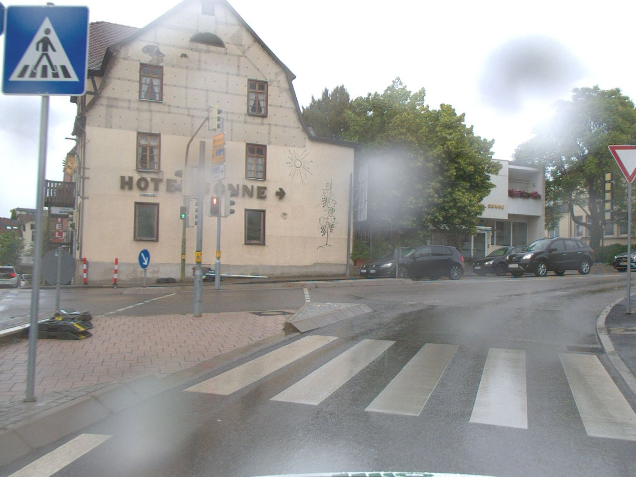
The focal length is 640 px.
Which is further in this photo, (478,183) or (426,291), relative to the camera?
(478,183)

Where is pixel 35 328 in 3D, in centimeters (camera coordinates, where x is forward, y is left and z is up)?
(512, 220, -67)

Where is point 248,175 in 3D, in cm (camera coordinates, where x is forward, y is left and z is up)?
(3135, 338, 293)

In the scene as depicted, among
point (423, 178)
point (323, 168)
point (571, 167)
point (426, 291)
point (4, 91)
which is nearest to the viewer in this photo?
point (4, 91)

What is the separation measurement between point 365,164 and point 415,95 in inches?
255

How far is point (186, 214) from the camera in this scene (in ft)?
94.1

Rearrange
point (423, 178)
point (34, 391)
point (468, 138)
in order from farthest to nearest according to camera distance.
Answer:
point (468, 138), point (423, 178), point (34, 391)

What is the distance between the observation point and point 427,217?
34.8m

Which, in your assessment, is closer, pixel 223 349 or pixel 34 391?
pixel 34 391

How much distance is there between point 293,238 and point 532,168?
2249cm

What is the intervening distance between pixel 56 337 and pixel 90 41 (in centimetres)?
244

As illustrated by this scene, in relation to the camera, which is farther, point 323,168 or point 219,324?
point 323,168

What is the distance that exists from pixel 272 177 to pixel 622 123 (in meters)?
26.2

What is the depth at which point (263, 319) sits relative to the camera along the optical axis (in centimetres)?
1194

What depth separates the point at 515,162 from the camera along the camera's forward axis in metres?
45.5

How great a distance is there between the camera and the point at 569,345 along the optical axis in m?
9.37

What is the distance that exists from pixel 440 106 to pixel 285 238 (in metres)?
12.6

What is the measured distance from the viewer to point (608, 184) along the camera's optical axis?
133 feet

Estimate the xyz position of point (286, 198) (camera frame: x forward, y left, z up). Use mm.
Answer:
(31946, 1561, 1916)

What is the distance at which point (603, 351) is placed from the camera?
872 cm

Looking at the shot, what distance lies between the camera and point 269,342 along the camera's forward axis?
928cm

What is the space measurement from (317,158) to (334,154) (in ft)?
3.07

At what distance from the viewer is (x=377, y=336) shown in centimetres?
1005
